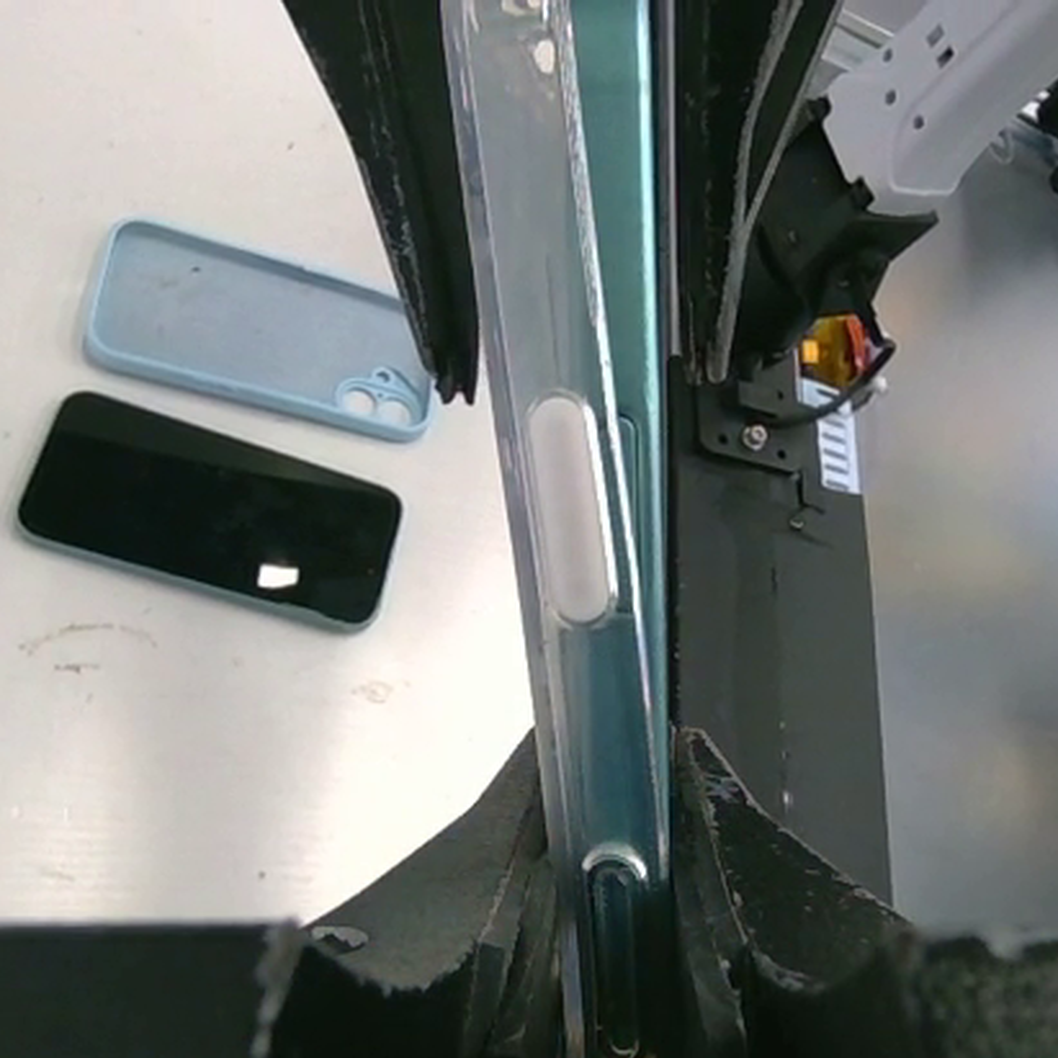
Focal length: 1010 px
Q: If you kept only the pixel columns with index below width / 2, would the black phone still be visible?
A: yes
Q: If a printed copy of the photo were rotated by 180 degrees once, where would the blue case at (256, 330) be, right or left?
A: right
Q: Suppose the blue case at (256, 330) gets bumped leftward in the photo. Does that move it toward the centre?
A: no
